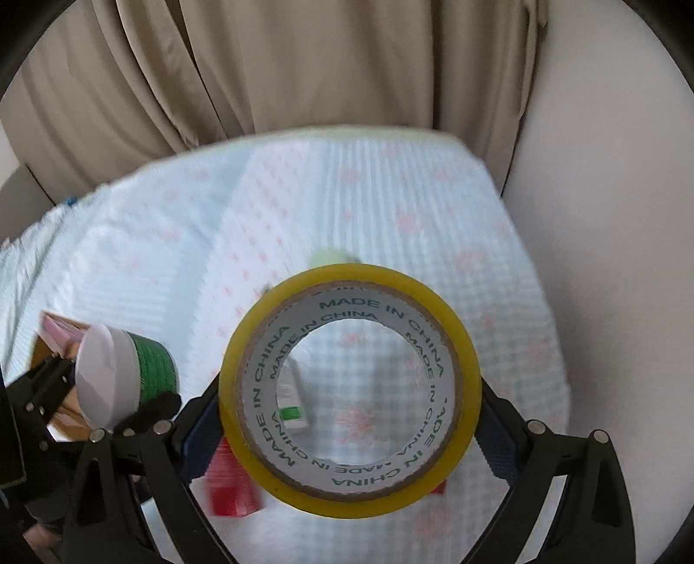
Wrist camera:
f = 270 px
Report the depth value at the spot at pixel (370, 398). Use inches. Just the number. 10.7
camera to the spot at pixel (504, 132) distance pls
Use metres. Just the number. 0.510
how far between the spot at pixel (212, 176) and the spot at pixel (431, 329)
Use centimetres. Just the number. 61.2
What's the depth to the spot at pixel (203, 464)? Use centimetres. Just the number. 7.0
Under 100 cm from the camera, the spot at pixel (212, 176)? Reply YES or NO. YES.
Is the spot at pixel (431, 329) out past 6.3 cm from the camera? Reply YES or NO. YES.
